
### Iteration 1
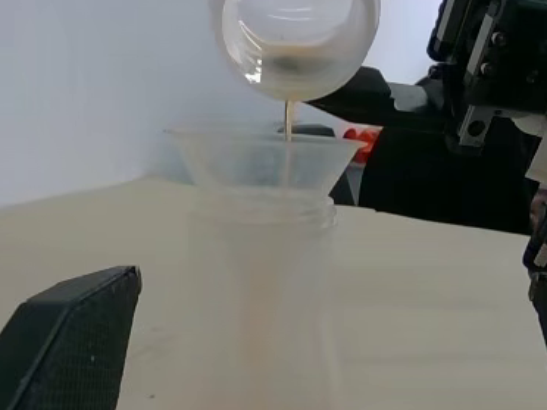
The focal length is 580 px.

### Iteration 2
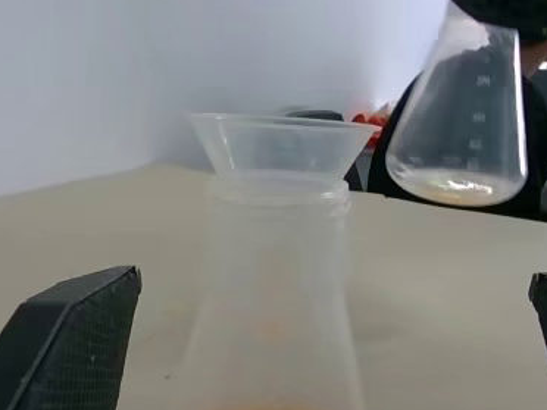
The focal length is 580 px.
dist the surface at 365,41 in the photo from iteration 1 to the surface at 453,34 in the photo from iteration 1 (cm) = 4.3
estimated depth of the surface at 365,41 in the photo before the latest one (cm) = 18.6
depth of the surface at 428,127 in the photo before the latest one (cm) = 22.0
